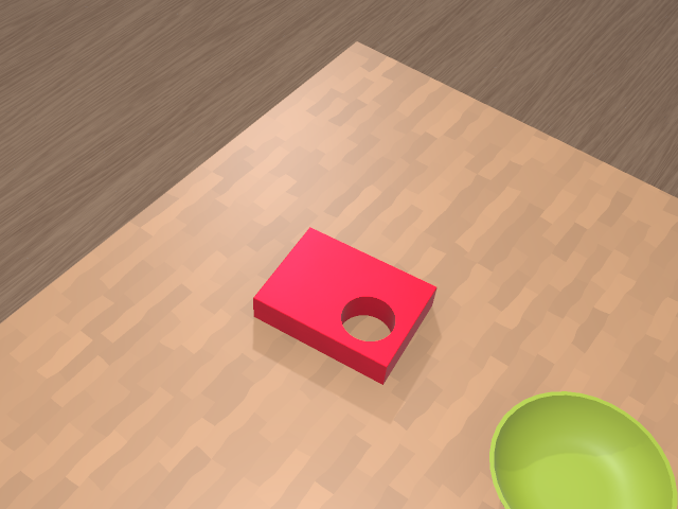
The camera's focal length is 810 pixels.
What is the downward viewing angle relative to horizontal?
51°.
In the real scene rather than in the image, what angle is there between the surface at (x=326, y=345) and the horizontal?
90°.
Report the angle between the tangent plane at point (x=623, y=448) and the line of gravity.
47°.
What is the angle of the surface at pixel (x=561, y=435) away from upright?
65°.
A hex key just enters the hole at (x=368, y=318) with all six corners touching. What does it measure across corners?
1.6 inches.
